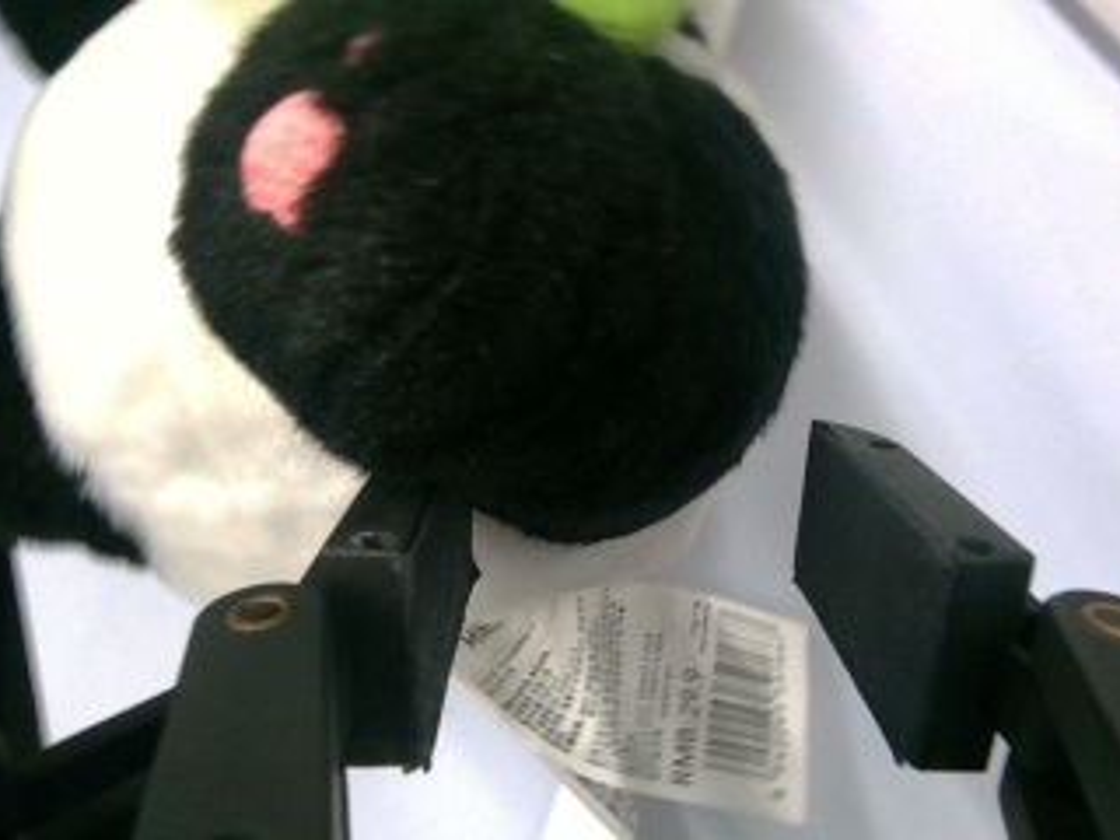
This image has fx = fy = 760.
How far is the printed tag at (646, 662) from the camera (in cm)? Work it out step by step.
Physical span ≈ 4.4 cm
Edges: (620, 790), (662, 584)
Span in pixels = √((662 - 620)² + (790 - 584)²) = 210 px
Distance = focal length × physical span / span in pixels = 760 × 4.4 / 210 = 15.9 cm
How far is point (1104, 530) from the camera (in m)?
0.163
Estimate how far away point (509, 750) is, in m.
0.168
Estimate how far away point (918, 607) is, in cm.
7.5
